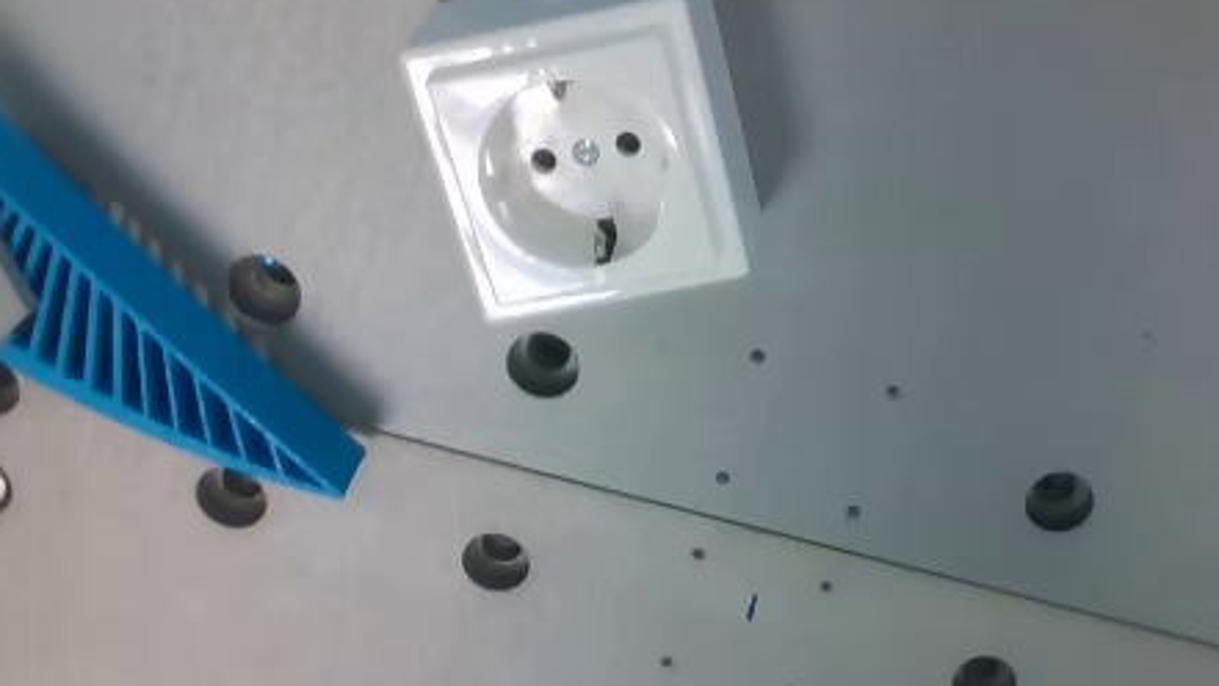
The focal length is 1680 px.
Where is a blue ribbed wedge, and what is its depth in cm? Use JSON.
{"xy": [150, 319], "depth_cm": 39.0}
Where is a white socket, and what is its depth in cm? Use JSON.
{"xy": [579, 142], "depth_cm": 36.9}
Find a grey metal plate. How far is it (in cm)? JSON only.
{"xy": [1162, 208], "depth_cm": 41.0}
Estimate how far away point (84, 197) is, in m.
0.40
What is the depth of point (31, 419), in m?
0.44
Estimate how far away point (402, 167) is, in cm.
40.6
